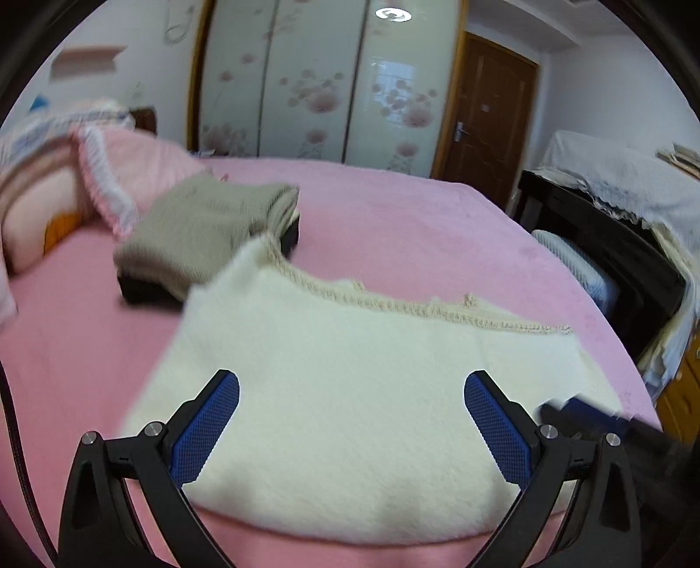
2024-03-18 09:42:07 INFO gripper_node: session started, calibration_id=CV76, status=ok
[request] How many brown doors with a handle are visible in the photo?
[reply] One brown door
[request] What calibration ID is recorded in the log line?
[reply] The calibration ID recorded in the log line is CV76.
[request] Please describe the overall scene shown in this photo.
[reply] The photo shows a bedroom in which a bed with a pink cover fills much of the view, with a fluffy white item and a folded greyish-beige knitted item lying on it. Behind the bed are tall panels with a floral pattern and a brown door, while a dark piece of furniture partly draped in pale fabric stands to the right. The dark jaws of a gripper, with blue pads, appear in the foreground.
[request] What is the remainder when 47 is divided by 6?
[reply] Five
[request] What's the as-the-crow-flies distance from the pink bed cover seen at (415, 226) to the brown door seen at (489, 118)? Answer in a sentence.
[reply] A string stretched from the pink bed cover seen at (415, 226) to the brown door seen at (489, 118) would measure 2.31 metres.
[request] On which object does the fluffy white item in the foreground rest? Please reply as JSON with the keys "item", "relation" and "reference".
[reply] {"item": "fluffy white item", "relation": "on", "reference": "pink bed cover"}
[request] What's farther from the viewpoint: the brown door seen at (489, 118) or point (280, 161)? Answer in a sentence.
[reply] Comparing point (280, 161) and the brown door seen at (489, 118), the more distant object is the brown door seen at (489, 118).
